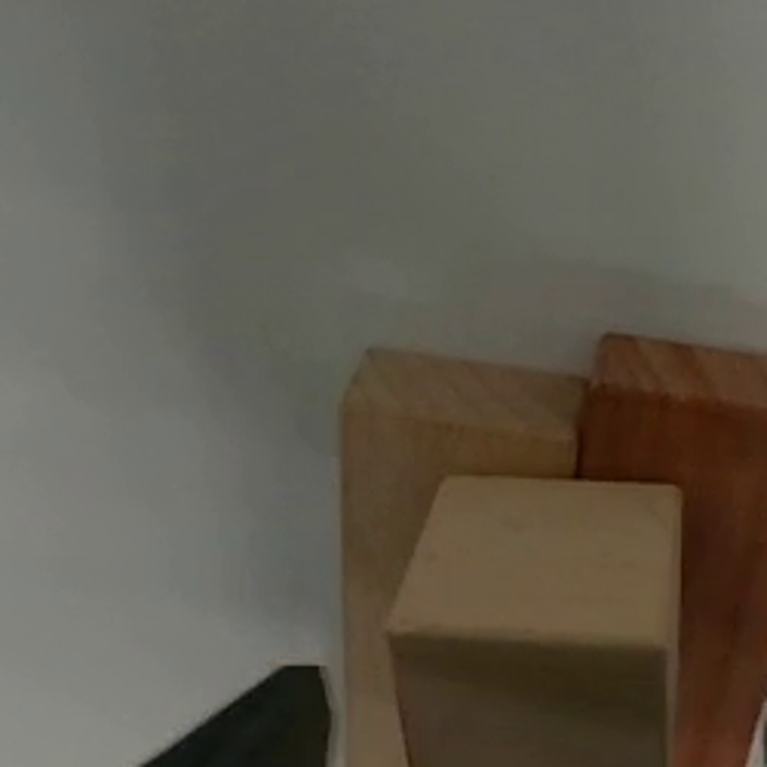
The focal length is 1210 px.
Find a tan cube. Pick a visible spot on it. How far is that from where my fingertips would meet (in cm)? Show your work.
Where the fingertips would meet: pixel (539, 696), depth: about 14.9 cm
Tan cube: pixel (535, 605), depth: about 12.8 cm
Forward = object depth - fingertip depth = 12.8 - 14.9 = -2.1 cm
Right of the fingertips: about 0.0 cm
Down from the fingertips: about -1.3 cm
Total distance = sqrt(forward^2 + right^2 + down^2) = sqrt((-2.1)^2 + 0.0^2 + (-1.3)^2) = 2.5 cm
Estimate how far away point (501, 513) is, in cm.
14.1
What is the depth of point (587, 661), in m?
0.12
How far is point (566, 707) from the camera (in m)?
0.13
